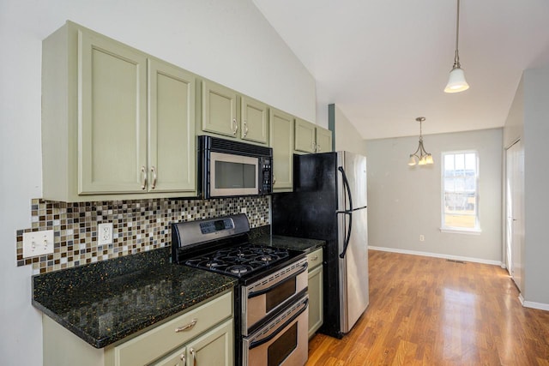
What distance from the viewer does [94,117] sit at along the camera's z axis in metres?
1.28

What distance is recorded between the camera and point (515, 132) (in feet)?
12.5

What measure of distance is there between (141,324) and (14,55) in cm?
135

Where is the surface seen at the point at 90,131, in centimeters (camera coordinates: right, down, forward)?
(-82, -23, 126)

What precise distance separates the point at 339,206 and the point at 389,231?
154 inches

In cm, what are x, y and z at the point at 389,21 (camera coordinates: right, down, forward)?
(111, -158, 275)

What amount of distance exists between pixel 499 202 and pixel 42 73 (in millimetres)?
6252

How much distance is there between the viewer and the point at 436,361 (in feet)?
7.64

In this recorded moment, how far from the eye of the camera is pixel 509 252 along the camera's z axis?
438 cm

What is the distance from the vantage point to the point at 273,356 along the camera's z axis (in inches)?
72.6

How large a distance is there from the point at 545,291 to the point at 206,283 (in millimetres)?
3890

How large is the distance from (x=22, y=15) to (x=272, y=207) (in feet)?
7.66

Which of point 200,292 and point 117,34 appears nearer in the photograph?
point 200,292

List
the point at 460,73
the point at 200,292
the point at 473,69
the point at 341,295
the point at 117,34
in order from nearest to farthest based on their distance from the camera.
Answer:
the point at 200,292 → the point at 117,34 → the point at 460,73 → the point at 341,295 → the point at 473,69

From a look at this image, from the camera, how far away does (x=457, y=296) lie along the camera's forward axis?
12.0 feet

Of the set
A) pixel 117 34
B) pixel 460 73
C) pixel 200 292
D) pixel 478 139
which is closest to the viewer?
pixel 200 292

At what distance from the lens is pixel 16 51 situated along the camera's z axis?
131 centimetres

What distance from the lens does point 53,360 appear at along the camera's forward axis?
4.27 ft

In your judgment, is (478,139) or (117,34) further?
(478,139)

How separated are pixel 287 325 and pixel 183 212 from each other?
3.61ft

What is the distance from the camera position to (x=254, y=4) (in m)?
2.81

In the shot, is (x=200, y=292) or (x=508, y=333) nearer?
(x=200, y=292)

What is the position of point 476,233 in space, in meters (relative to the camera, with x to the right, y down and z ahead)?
(3.68, 0.92, 5.14)
